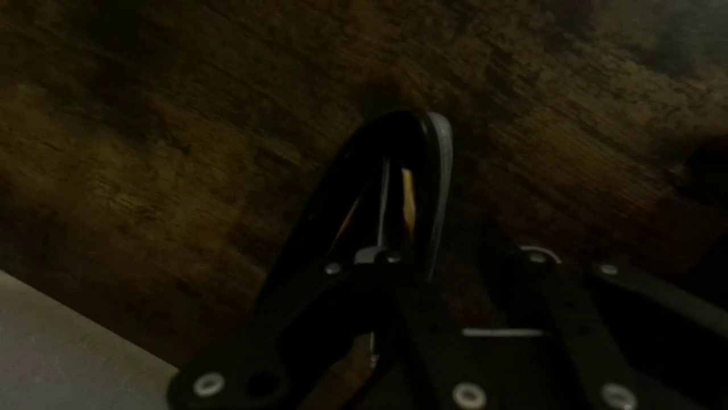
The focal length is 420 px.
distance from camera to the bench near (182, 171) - 25 cm.
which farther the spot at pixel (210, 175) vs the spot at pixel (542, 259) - The spot at pixel (210, 175).
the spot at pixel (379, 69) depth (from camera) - 23 cm.
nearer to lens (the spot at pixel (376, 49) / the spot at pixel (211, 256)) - The spot at pixel (376, 49).
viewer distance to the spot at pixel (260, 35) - 23 cm.
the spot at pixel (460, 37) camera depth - 22 cm.
